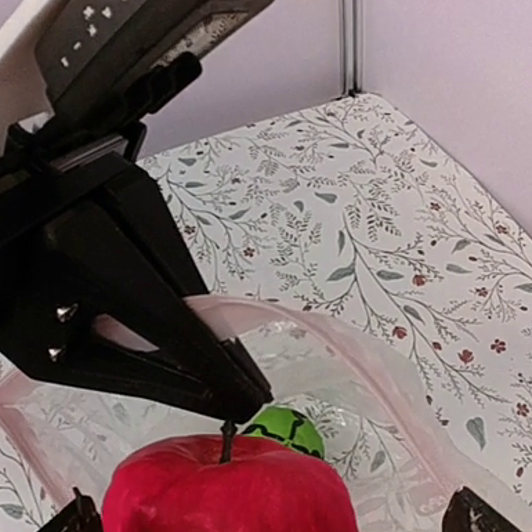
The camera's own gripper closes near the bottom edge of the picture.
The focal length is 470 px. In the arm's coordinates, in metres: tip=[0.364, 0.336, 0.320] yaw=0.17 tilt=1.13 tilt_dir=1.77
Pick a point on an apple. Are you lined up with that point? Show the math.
Apple: pixel (230, 531)
Going straight down, the gripper lands at: (277, 529)
Offset right in the picture ≈ -0.011 m
Offset up in the picture ≈ -0.001 m
Picture right, in the arm's axes = (cos(yaw), sin(yaw)) = (cos(0.17), sin(0.17)) = (0.986, 0.169)
Picture up, in the arm's axes = (-sin(yaw), cos(yaw)) = (-0.169, 0.986)
Move = offset right × picture right + offset up × picture up = -0.011 × (0.986, 0.169) + (-0.001) × (-0.169, 0.986) = (-0.011, -0.003) m
New position = tip + move = (0.364, 0.336) + (-0.011, -0.003) = (0.353, 0.333) m
Length of the move = √((-0.011)² + (-0.003)²) = 0.011 m
Lined up (within 0.02 m)? 0.011 < 0.02, so yes
